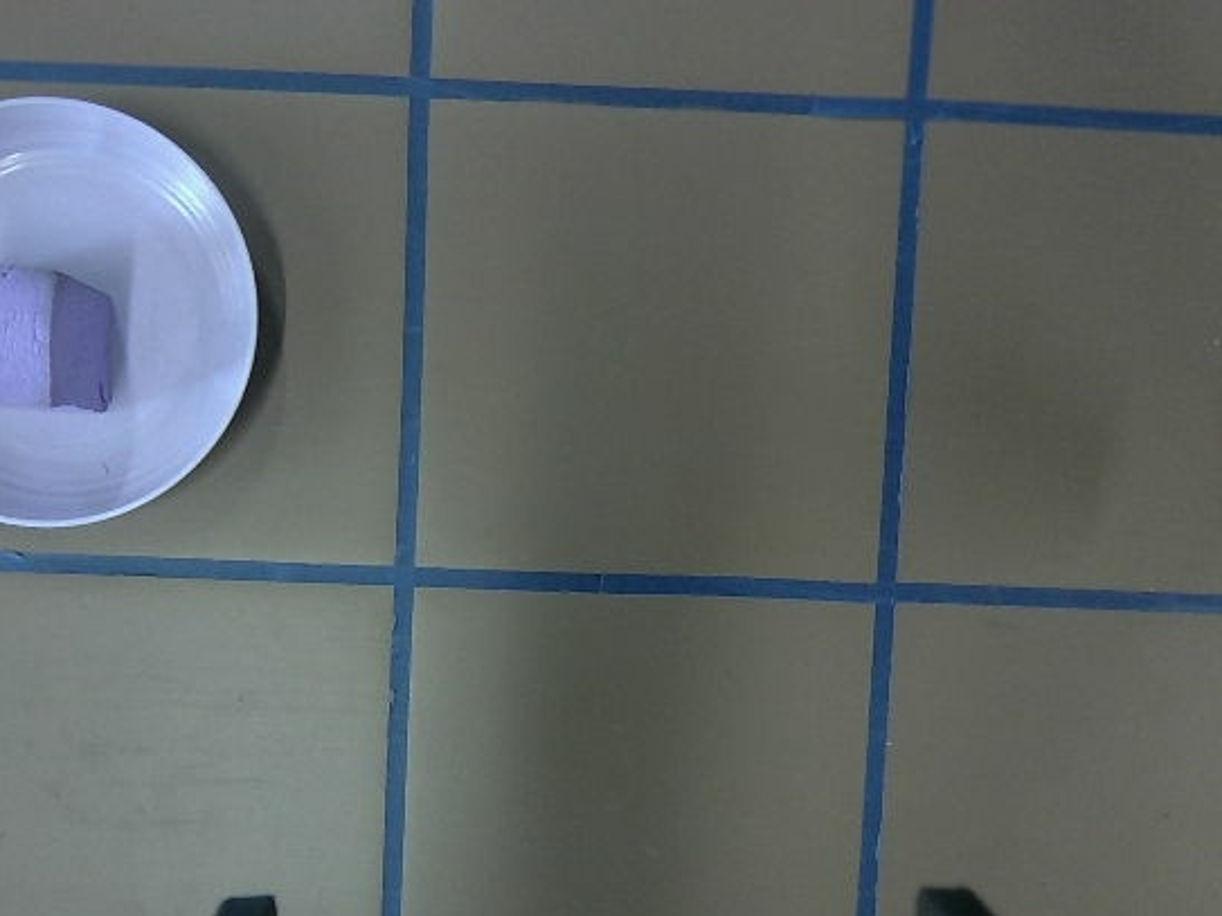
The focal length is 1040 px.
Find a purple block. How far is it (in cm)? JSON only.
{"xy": [14, 334], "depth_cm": 44.7}
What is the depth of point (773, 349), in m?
0.51
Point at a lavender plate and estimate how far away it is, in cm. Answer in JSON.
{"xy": [165, 428], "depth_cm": 50.7}
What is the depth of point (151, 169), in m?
0.50
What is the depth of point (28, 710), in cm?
51.7
